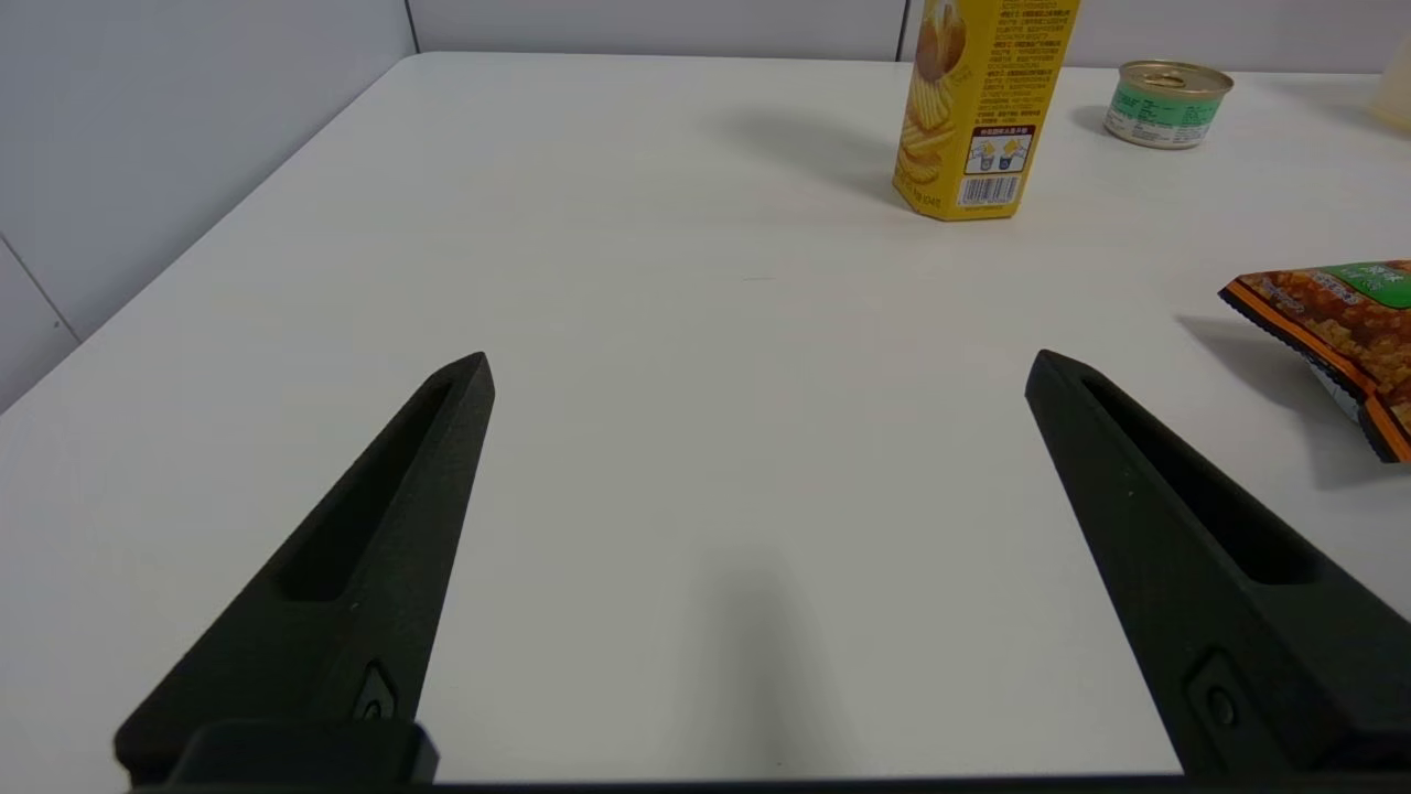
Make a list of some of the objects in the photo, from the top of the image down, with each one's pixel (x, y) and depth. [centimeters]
1. yellow box: [984, 72], 33.0 cm
2. green tin can: [1155, 103], 44.7 cm
3. orange snack bag: [1352, 322], 25.5 cm

